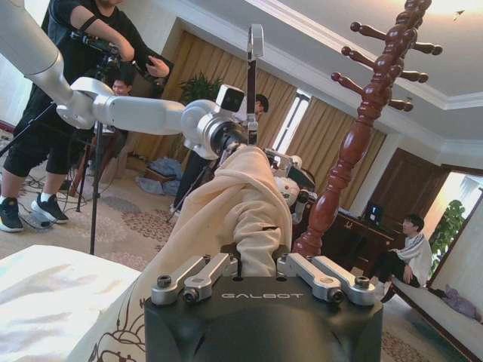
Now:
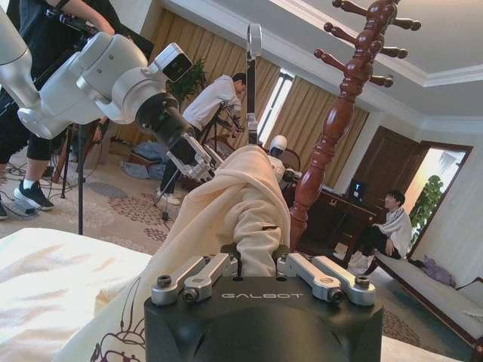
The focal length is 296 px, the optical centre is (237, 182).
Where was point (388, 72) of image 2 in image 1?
[407, 95]
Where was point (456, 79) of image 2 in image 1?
[478, 102]
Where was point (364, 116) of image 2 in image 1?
[381, 138]
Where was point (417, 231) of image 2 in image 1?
[438, 258]
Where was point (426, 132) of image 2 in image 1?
[446, 155]
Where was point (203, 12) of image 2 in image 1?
[222, 34]
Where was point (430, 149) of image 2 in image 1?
[451, 173]
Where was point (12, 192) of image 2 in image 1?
[30, 204]
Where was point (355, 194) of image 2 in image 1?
[372, 217]
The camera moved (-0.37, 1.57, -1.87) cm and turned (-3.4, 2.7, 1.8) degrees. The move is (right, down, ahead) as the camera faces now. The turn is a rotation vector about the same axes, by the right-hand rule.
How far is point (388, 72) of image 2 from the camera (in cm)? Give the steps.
In image 1: (407, 95)
Lens distortion: small
Corrected for the turn = (407, 95) rotated by (3.4, -2.7, -1.8) degrees = (389, 73)
Shift in x = 389 - 388 = 1 px, too small to triangulate
Estimated depth ≈ 380.9 cm
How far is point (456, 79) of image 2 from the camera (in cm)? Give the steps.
In image 1: (478, 102)
Lens distortion: small
Corrected for the turn = (478, 102) rotated by (3.4, -2.7, -1.8) degrees = (457, 79)
Shift in x = 457 - 456 = 1 px, too small to triangulate
Estimated depth ≈ 332.3 cm
